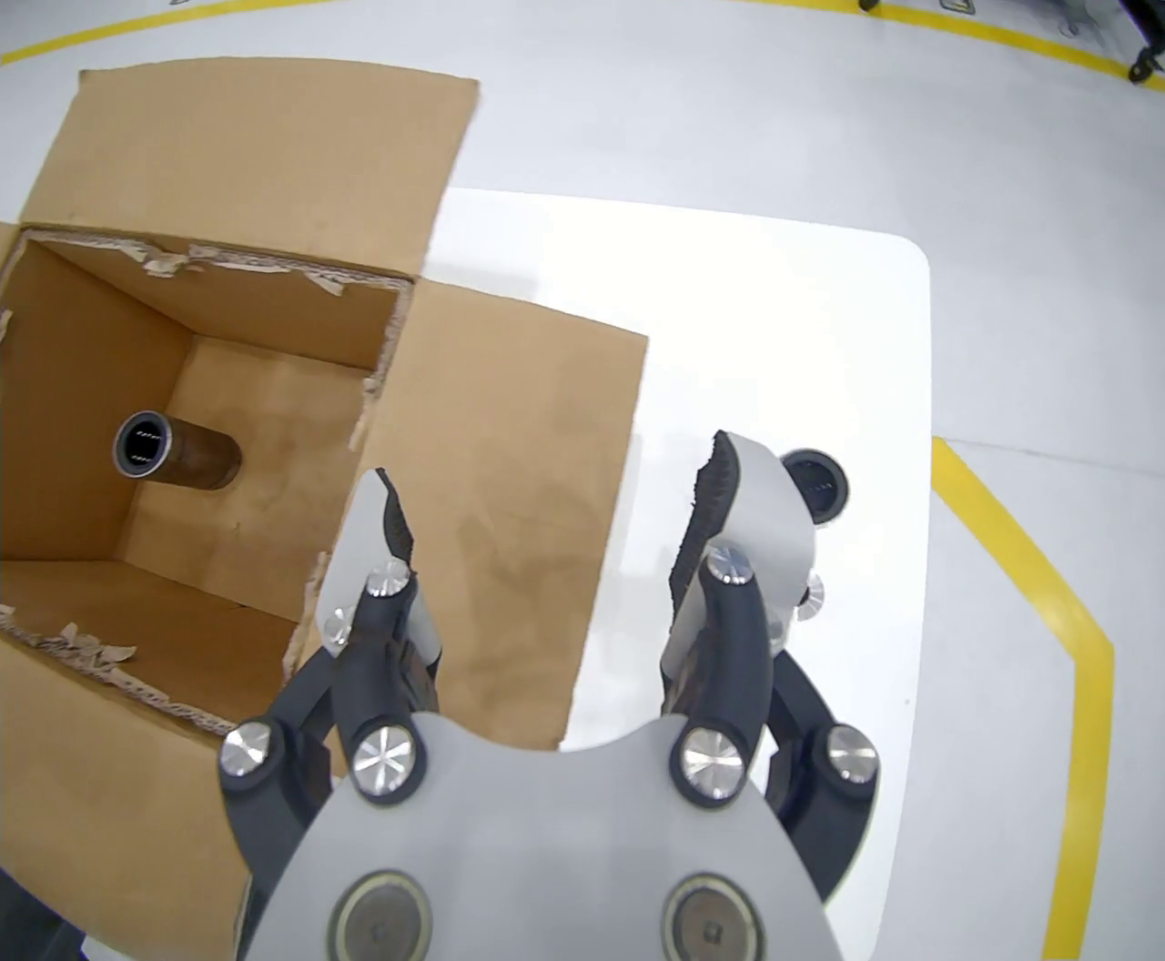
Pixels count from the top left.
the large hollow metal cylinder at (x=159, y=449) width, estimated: 4.9 centimetres.
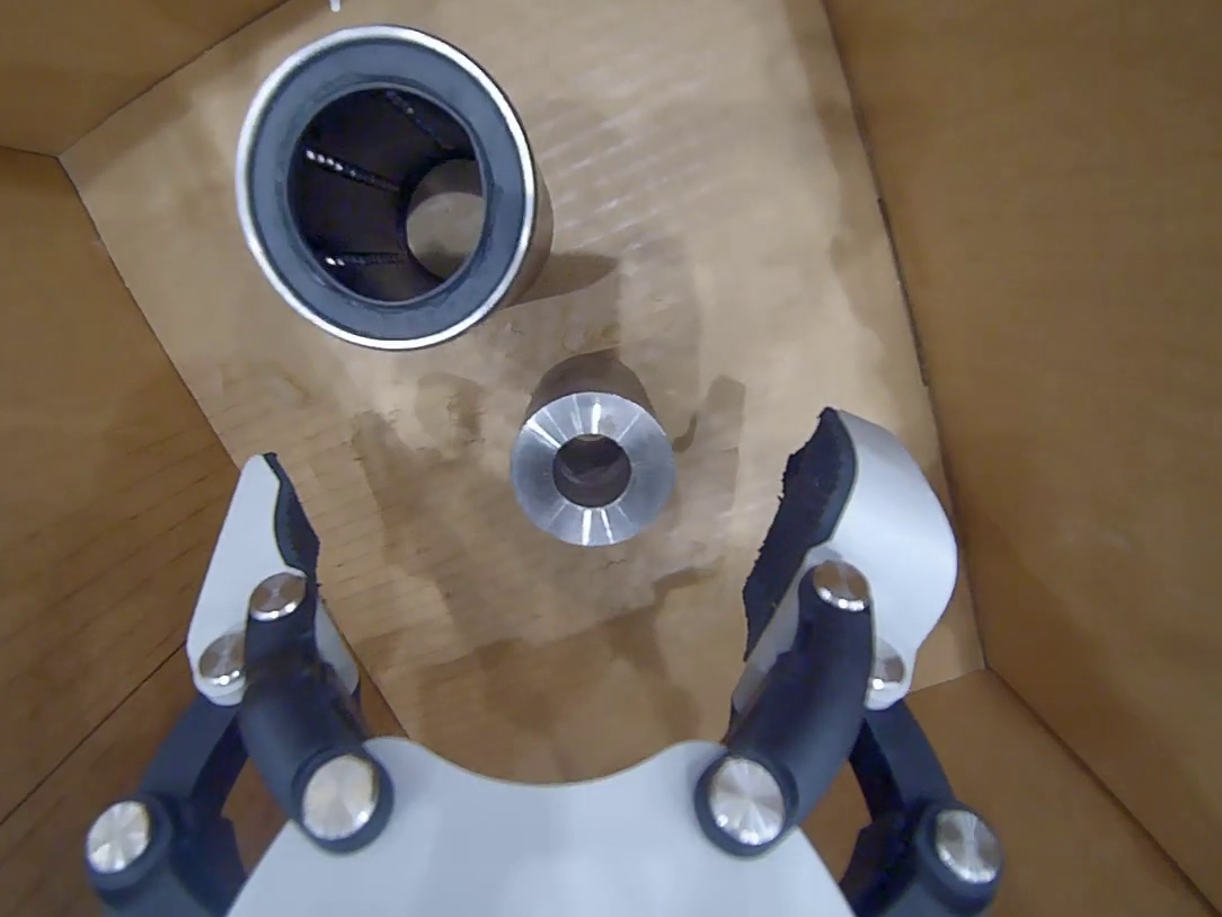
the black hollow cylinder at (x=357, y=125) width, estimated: 5.0 centimetres.
